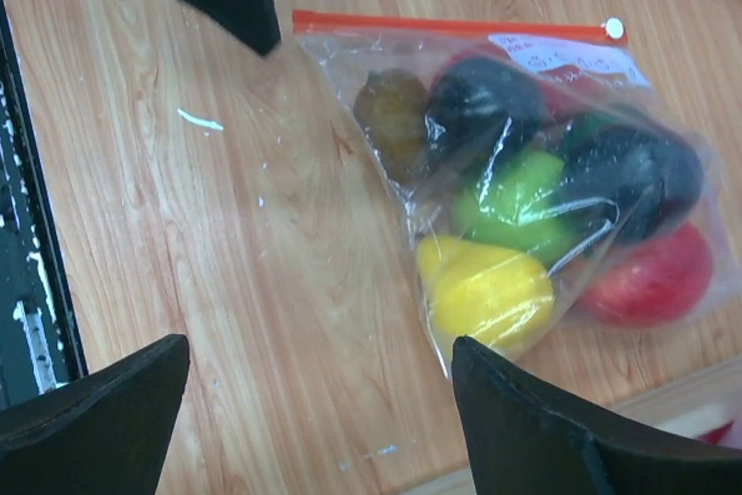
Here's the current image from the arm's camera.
If a curtain were drawn across the photo starting from the left edge, would the red apple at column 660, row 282 be hidden before the centre is?
=> No.
If the red apple started tipping sideways toward the orange zip strip, which side of the red apple, right or left as the camera sees it, would need a brace?
=> Left.
Is there more horizontal room between the bag at column 555, row 195 and the right edge of the photo than between it and the left edge?
=> No.
If the gripper ignored the item closer to the image's bottom edge, which of the orange zip strip or the red apple would it pick?
=> The orange zip strip.
